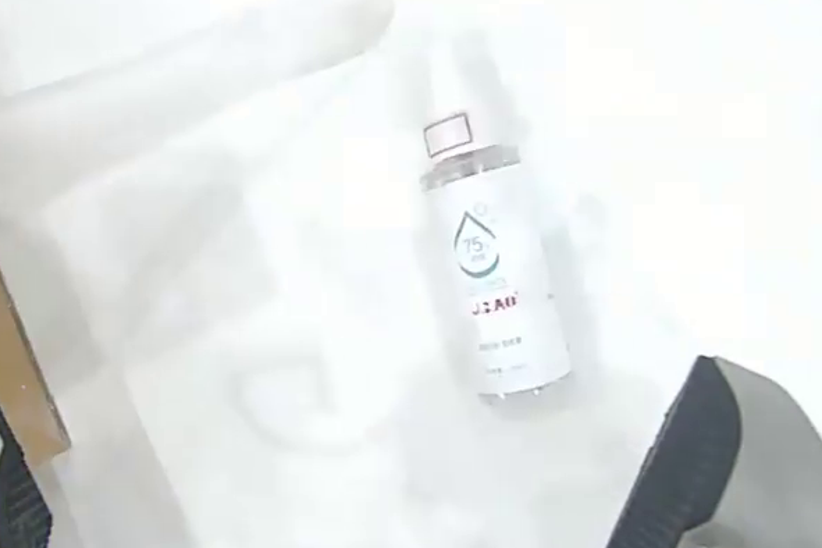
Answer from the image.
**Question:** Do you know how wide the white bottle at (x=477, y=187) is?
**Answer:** 3.6 cm

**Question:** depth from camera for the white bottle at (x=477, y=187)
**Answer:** 24.7 cm

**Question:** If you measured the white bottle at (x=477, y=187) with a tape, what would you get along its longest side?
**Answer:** 13.5 cm

